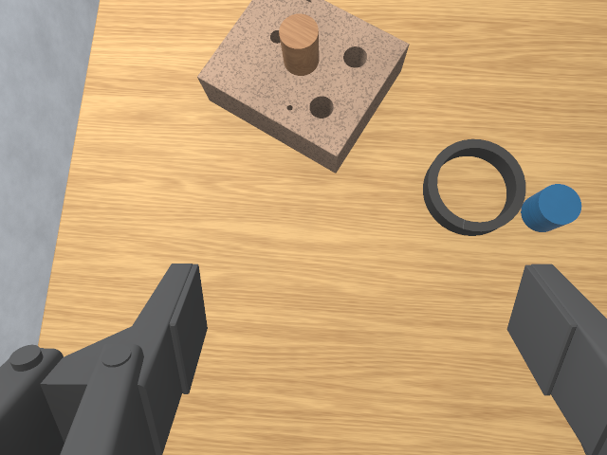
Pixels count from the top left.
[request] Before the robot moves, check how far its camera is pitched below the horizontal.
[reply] 78°
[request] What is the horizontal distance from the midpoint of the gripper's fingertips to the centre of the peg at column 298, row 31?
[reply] 25.0cm
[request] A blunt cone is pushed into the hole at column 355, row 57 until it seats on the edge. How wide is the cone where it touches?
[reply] 2.3cm
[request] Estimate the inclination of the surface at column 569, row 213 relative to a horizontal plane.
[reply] 0°
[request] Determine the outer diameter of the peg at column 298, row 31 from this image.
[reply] 3.5cm
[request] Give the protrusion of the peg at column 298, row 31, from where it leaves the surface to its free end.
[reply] 4.5cm
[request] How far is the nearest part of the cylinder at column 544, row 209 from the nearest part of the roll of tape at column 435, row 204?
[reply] 0.7cm
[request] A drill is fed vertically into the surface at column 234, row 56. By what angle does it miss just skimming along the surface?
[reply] 90°
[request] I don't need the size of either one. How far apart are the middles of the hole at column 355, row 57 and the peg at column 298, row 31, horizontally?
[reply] 5.3cm
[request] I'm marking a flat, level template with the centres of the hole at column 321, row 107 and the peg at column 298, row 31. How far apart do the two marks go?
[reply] 5.5cm
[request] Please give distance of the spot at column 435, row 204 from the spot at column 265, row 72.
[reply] 21.3cm
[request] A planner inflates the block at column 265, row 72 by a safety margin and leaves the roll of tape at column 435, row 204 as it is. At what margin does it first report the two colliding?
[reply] 8.0cm
